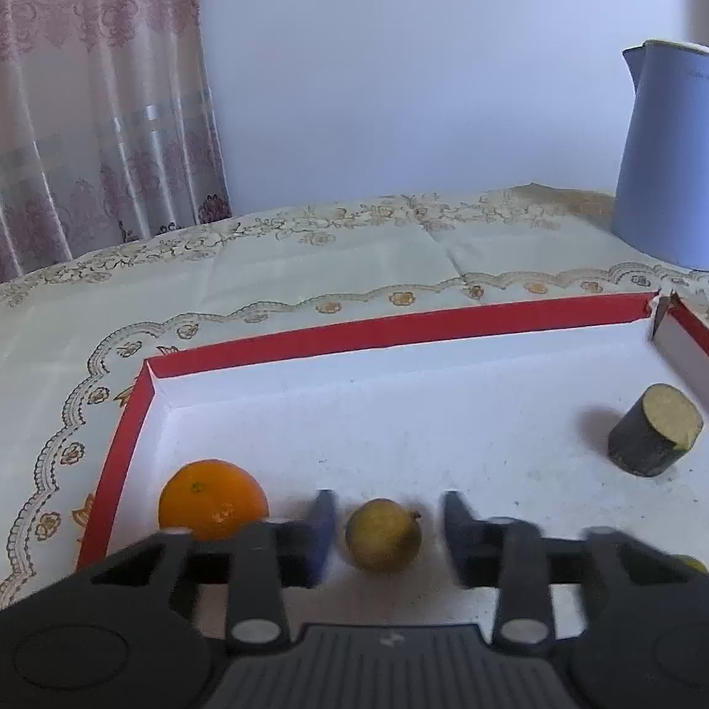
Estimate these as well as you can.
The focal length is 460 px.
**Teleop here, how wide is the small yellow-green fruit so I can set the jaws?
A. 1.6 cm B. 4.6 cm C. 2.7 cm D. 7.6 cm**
C

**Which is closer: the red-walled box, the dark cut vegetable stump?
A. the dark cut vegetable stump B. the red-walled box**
A

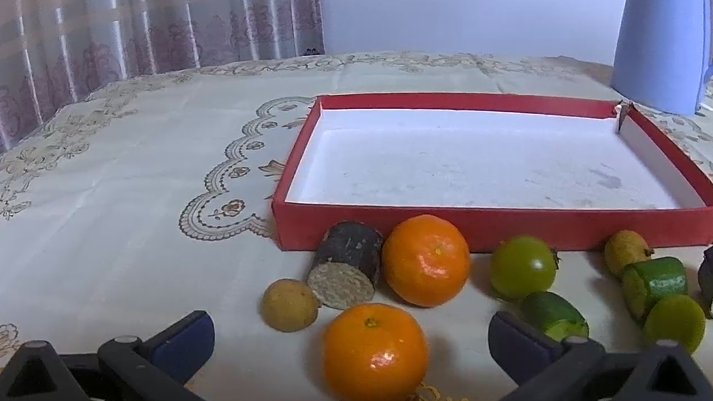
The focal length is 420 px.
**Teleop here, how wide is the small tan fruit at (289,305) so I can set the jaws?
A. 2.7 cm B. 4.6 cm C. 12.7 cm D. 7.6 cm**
A

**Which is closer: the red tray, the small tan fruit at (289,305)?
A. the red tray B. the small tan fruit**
B

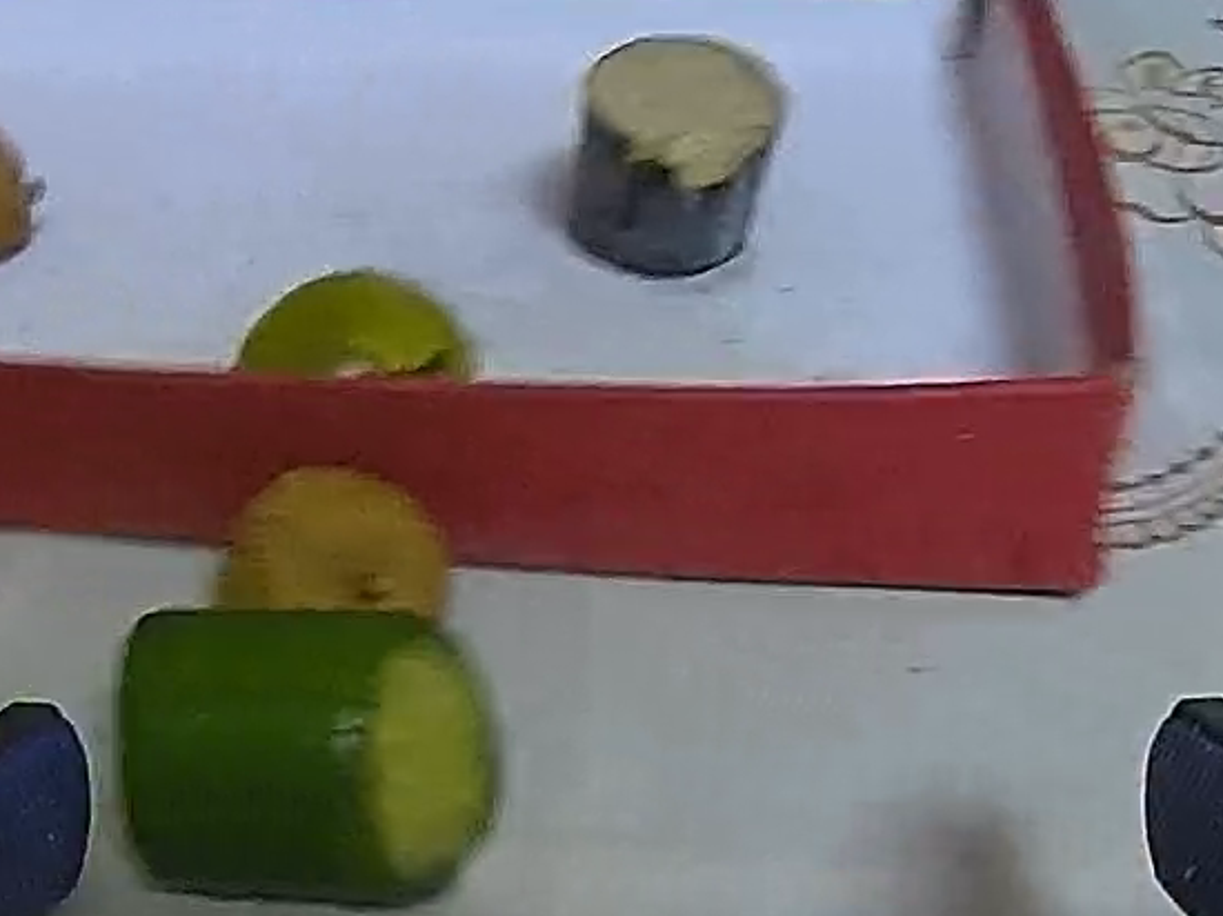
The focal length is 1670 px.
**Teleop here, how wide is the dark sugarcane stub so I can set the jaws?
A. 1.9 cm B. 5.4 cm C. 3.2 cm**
C

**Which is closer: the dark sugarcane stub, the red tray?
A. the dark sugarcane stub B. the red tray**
B

